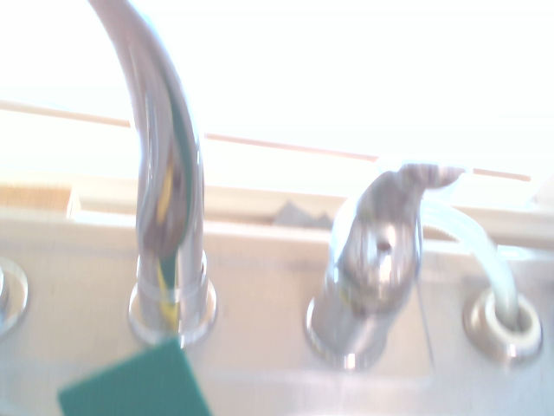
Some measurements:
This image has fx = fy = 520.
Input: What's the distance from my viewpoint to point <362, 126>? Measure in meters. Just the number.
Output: 0.455
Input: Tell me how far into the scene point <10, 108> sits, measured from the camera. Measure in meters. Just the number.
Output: 0.430
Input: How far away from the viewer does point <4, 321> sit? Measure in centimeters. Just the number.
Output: 28.7
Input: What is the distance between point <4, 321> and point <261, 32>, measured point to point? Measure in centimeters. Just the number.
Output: 25.1
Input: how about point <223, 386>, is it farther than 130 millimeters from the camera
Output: Yes.
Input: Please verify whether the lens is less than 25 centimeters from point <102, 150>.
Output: No.
